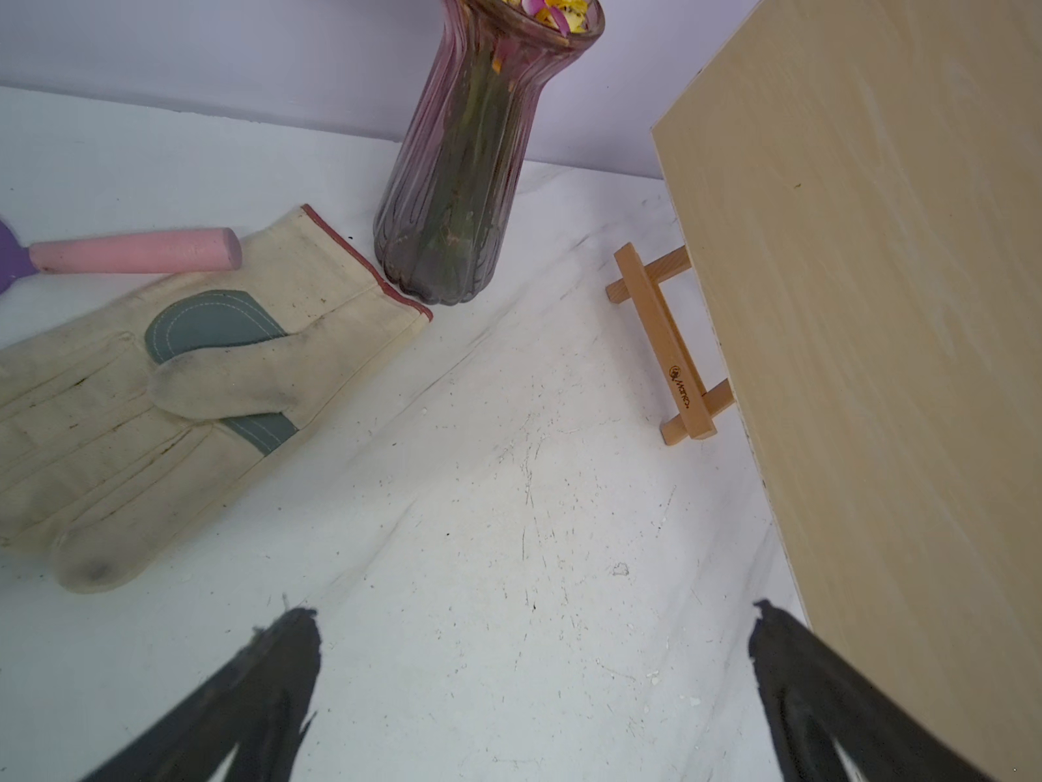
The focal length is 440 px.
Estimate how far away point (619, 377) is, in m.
0.430
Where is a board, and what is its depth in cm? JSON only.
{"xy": [942, 338], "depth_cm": 21.7}
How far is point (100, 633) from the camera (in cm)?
20.9
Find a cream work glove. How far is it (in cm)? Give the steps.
Position in the image: (165, 405)
Edge pixels: (109, 303), (246, 479)
Size in the image = √((246 − 109)² + (479 − 303)²) = 223 px
True size ≈ 13.3 cm
Distance from the camera = focal length × true size / size in the image = 440 × 13.3 / 223 = 26.2 cm
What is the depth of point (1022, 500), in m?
0.195
